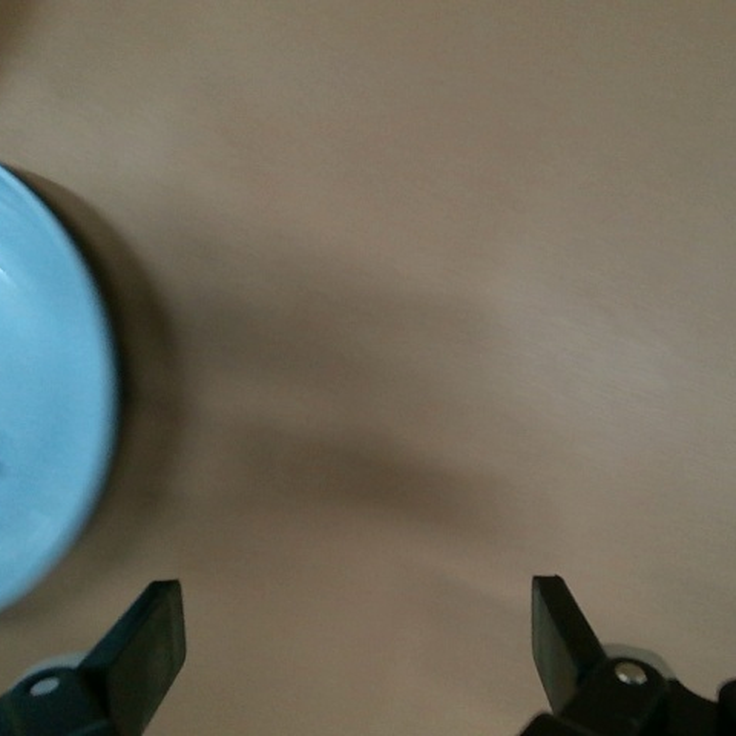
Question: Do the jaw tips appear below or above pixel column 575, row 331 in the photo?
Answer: In the photo, the jaw tips are below pixel column 575, row 331.

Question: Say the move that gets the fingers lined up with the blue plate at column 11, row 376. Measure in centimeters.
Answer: The alignment correction needed for the blue plate at column 11, row 376 in the gripper frame is 14.7 cm to the left and 4.8 cm up.

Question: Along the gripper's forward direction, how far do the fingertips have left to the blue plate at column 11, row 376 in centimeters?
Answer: The gripper's remaining advance to be level with the blue plate at column 11, row 376 is 8.6 cm.

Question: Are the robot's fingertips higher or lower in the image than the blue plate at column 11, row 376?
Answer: The robot's fingertips are lower in the image.

